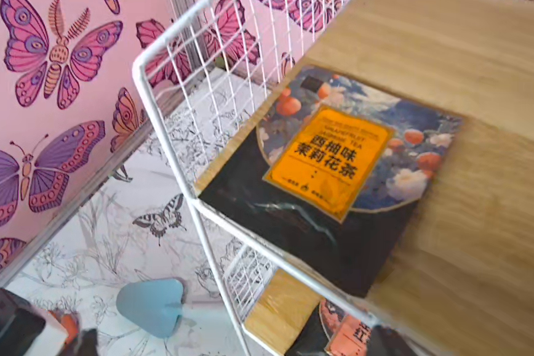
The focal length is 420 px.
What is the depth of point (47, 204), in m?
0.747
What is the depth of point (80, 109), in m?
0.733
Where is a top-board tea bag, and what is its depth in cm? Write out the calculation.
Location: (336, 167)
Opposite edges: (262, 118), (412, 211)
Span in pixels = √((412 - 262)² + (211 - 118)²) = 176 px
Real span ≈ 7.7 cm
Distance = focal length · real span / span in pixels = 420 · 7.7 / 176 = 18.4 cm
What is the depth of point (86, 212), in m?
0.708
